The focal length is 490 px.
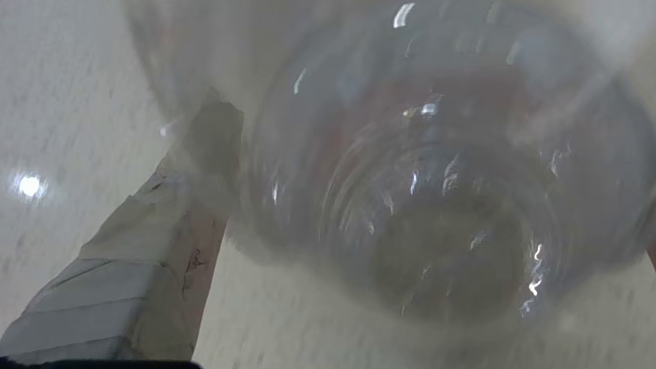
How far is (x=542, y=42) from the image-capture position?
17.8cm

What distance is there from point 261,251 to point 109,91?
119mm

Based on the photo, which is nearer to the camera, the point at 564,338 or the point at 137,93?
the point at 564,338

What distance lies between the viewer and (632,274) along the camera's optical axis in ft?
0.532

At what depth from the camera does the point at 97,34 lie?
257mm

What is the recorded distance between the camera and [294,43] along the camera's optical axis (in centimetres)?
21.0

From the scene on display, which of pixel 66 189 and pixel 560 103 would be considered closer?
pixel 560 103

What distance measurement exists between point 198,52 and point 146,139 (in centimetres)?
4.6

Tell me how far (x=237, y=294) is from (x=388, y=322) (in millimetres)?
59

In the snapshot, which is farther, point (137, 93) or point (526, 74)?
point (137, 93)

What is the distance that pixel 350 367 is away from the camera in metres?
0.174

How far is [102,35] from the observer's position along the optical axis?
0.256 meters

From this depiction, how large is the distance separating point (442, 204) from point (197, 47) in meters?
0.137

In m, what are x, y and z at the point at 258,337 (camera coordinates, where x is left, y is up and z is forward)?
(0.025, -0.056, 0.185)

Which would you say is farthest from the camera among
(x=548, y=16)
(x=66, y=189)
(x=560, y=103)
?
(x=66, y=189)

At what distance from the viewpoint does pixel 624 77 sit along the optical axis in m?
0.176

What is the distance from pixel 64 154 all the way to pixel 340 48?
0.450 feet

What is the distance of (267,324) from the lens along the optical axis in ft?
0.609

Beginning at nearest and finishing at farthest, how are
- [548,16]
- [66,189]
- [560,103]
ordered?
[560,103] → [548,16] → [66,189]

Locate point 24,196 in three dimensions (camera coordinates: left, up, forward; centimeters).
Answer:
(13.3, -0.5, 23.0)

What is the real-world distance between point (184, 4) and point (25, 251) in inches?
5.04

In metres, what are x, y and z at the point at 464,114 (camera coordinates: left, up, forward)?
(-0.047, 0.024, 0.162)

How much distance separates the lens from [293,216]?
0.568 feet
